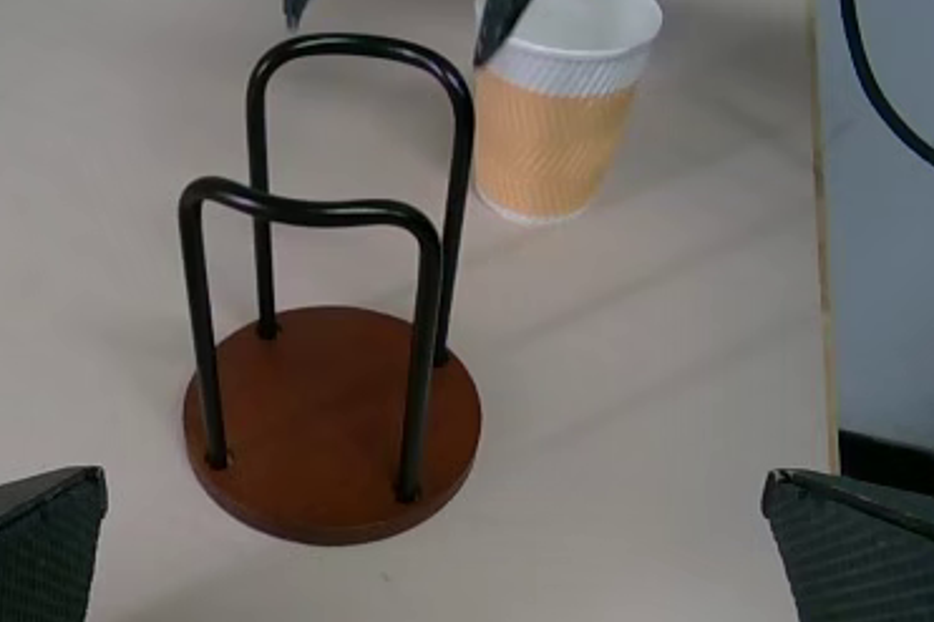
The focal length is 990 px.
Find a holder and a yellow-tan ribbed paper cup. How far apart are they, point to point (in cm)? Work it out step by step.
Holder: pixel (308, 469), depth ≈ 32.8 cm
Yellow-tan ribbed paper cup: pixel (555, 91), depth ≈ 37.2 cm
Difference in the image plane ≈ 16.8 cm
Depth difference = 37.2 - 32.8 = 4.4 cm
Total distance = √(difference in the image plane² + depth difference²) = √(16.8² + 4.4²) = 17.4 cm
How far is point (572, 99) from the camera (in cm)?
37.4
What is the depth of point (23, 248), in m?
0.418
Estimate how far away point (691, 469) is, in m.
0.339
